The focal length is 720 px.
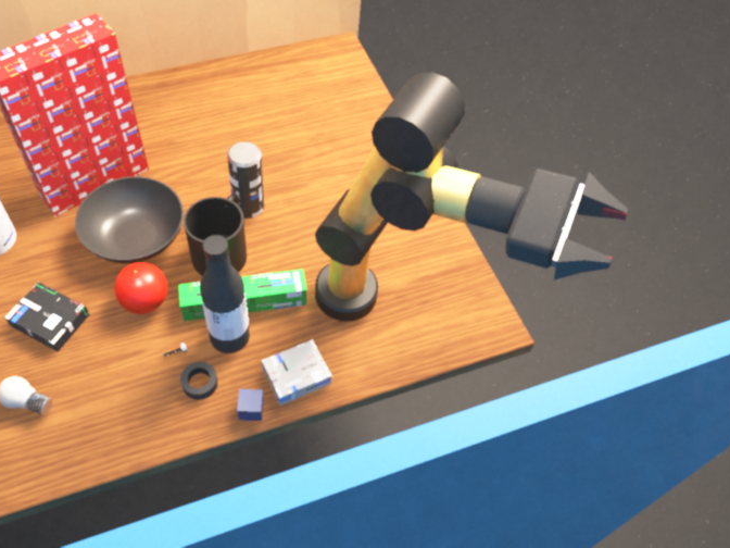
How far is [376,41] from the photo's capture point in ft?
8.297

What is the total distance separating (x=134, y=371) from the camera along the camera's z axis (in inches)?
40.77

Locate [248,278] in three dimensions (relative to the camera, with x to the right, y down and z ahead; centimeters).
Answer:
(-17.7, 0.7, 108.8)

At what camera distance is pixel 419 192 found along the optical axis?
2.593 ft

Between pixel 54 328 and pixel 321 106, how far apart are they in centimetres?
64.1

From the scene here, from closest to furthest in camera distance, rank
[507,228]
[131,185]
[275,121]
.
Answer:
[507,228] < [131,185] < [275,121]

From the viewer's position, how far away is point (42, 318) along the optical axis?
1.042 metres

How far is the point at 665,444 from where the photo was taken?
2.068 ft

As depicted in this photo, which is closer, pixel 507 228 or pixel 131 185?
pixel 507 228

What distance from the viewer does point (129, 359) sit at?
3.431ft

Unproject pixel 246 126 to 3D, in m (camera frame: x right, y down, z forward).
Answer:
(-0.220, -0.273, 1.328)

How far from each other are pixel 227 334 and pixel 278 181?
1.150 ft

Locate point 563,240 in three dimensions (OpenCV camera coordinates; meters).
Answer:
(0.208, -0.035, 0.768)

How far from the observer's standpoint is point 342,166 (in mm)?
1290

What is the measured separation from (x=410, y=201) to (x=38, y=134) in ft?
1.957

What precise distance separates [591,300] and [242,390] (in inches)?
49.65

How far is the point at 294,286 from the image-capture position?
42.78 inches

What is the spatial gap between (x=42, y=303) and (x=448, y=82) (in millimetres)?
681

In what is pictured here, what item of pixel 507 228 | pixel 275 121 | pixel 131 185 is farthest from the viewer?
pixel 275 121

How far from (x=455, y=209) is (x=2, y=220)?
720 millimetres

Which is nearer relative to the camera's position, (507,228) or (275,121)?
(507,228)

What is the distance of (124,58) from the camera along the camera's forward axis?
1346mm
